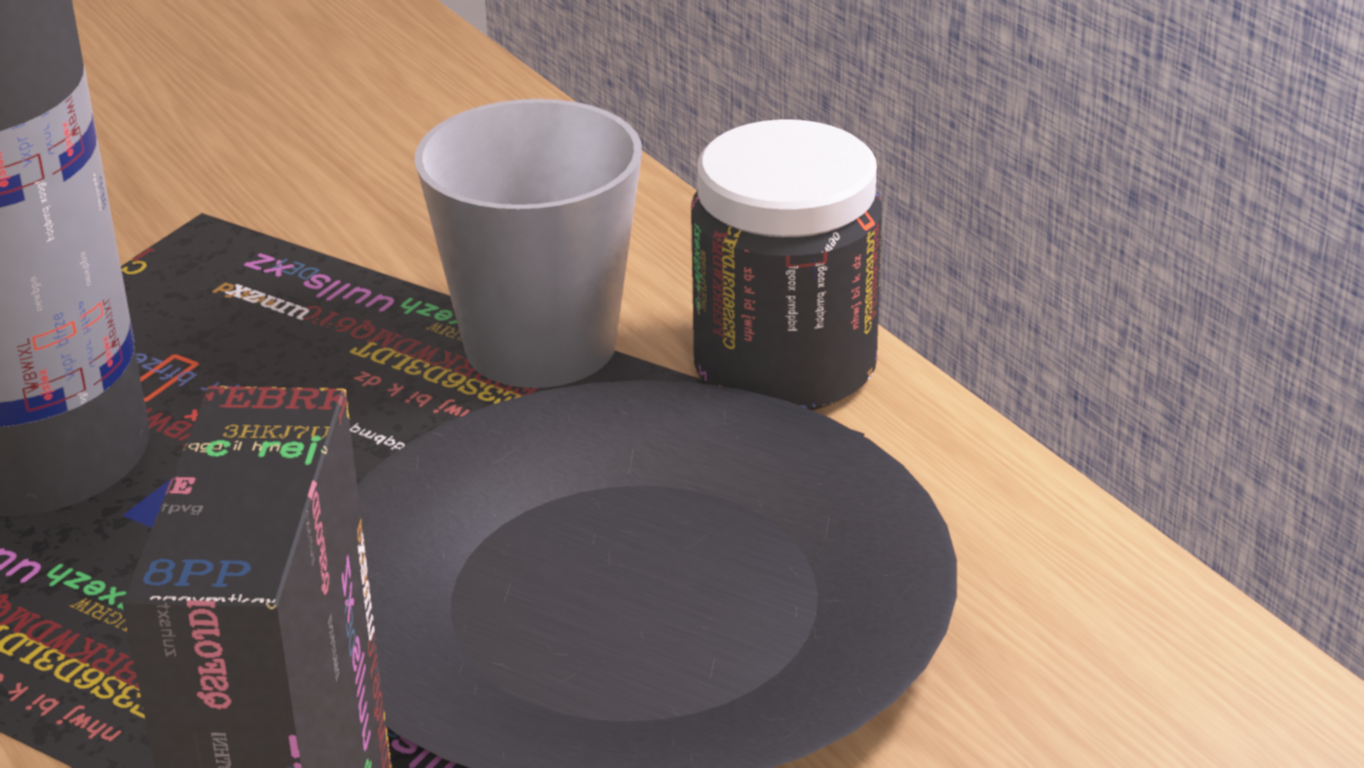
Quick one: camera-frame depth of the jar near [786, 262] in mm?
856
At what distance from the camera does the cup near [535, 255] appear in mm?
874
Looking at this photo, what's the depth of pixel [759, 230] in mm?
854
